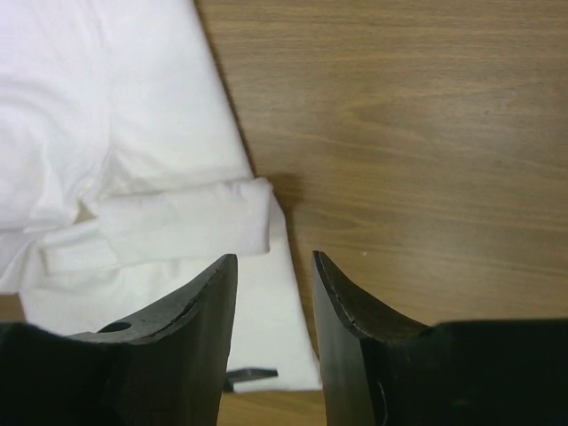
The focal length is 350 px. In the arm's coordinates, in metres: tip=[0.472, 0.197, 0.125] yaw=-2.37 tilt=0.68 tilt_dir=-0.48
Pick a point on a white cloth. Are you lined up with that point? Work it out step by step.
White cloth: at (117, 123)
Going straight down, the gripper lands at: (311, 213)
Error right in the picture ≈ -0.132 m
Error up in the picture ≈ 0.060 m
Picture right, in the arm's axes = (cos(yaw), sin(yaw)) = (cos(-2.37), sin(-2.37)) = (-0.717, -0.697)
Picture up, in the arm's axes = (-sin(yaw), cos(yaw)) = (0.697, -0.717)
Move = error right × picture right + error up × picture up = -0.132 × (-0.717, -0.697) + 0.060 × (0.697, -0.717) = (0.136, 0.049) m
Goal = tip + move = (0.472, 0.197) + (0.136, 0.049) = (0.608, 0.246) m
Distance to move = √(0.136² + 0.049²) = 0.145 m
Lined up (within 0.02 m)? 0.145 ≥ 0.02, so no
